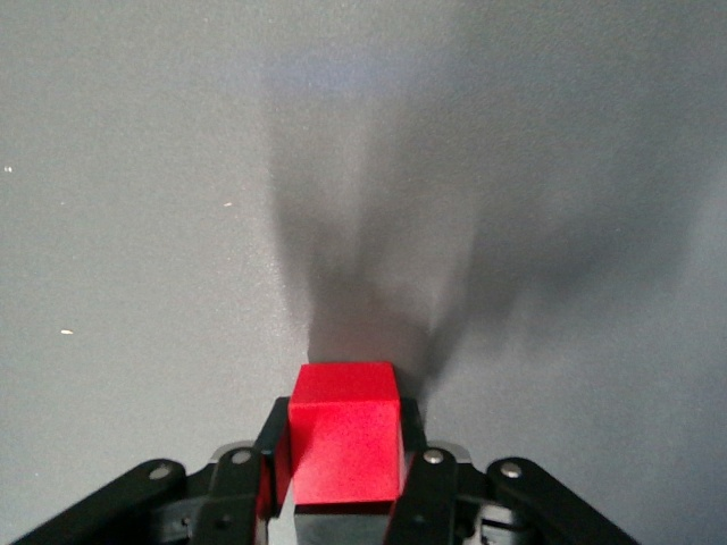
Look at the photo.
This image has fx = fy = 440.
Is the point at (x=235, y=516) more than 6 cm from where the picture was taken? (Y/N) Y
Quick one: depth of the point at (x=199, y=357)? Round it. 17 cm
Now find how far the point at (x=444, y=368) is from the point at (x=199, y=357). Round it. 9 cm
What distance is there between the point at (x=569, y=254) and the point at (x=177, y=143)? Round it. 13 cm
